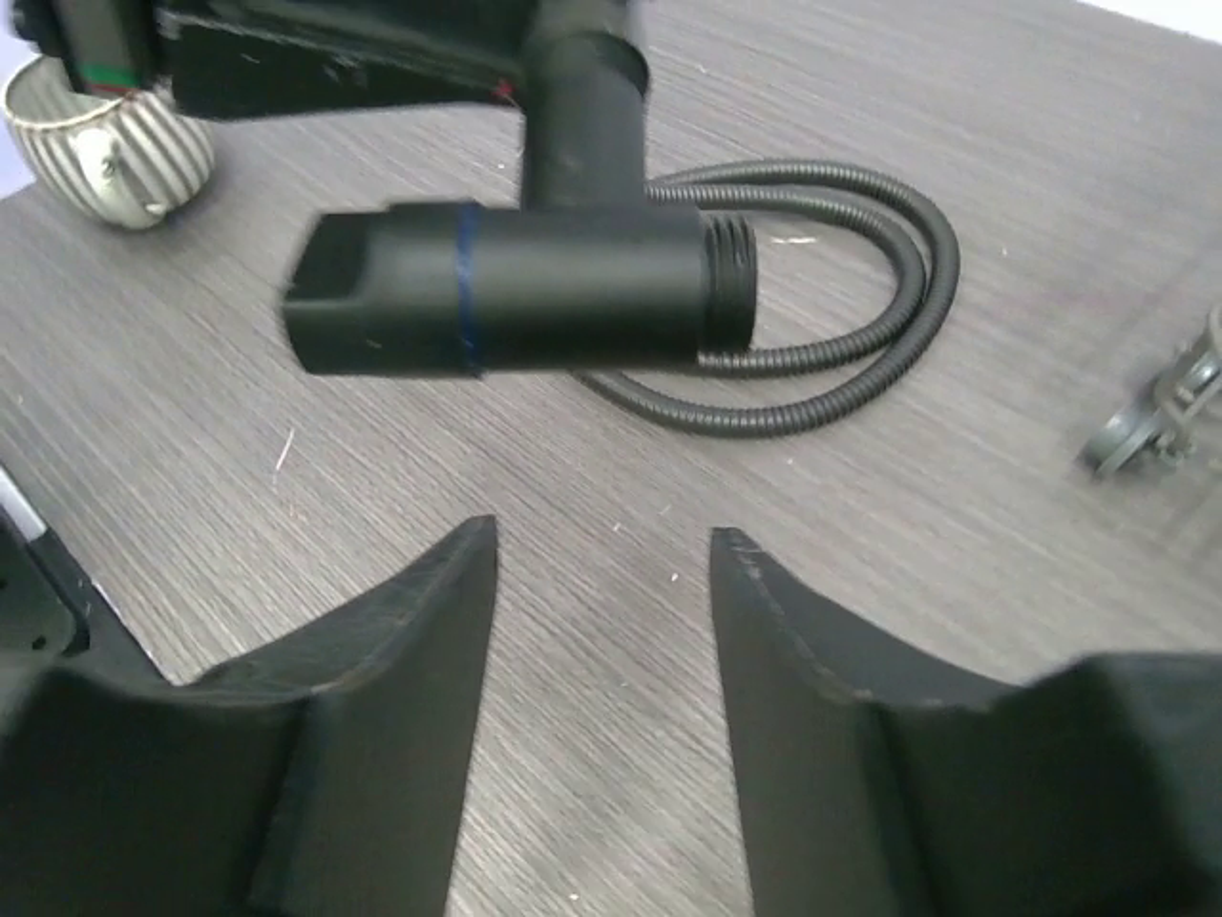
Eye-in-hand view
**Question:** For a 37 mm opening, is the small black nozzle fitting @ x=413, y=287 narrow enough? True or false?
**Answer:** true

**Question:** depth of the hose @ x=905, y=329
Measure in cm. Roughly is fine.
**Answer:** 37 cm

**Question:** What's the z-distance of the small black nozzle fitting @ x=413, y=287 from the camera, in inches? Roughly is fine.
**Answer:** 4 in

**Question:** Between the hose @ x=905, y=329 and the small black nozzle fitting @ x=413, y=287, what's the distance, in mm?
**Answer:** 327 mm

